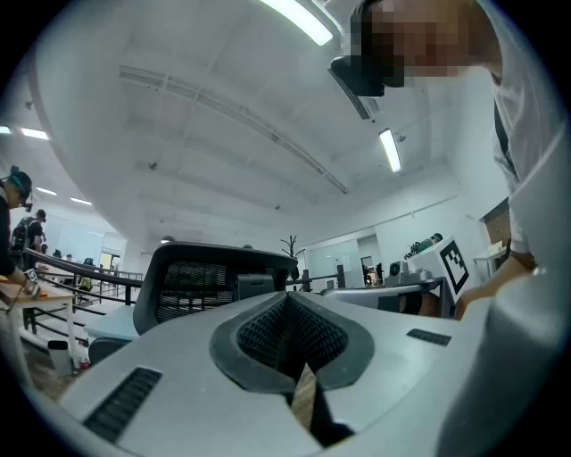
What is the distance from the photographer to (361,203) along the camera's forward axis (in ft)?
15.271

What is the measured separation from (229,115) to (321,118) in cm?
189.8

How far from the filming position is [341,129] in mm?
2654

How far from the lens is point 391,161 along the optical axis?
2.627 meters

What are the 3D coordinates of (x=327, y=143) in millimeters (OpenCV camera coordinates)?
(1065, -2128, 3042)

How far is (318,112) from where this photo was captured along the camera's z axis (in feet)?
7.441

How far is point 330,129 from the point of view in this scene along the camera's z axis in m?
2.678

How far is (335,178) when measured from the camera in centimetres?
422.1

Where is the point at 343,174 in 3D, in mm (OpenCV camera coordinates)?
(1963, -1770, 4210)

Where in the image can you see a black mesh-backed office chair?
(212, 278)

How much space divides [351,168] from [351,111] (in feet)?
6.432

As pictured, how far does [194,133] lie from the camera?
2.441 m

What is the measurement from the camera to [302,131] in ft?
8.920

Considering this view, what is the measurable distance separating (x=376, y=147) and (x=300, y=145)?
2153 millimetres

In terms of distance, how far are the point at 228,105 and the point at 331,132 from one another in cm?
229.9
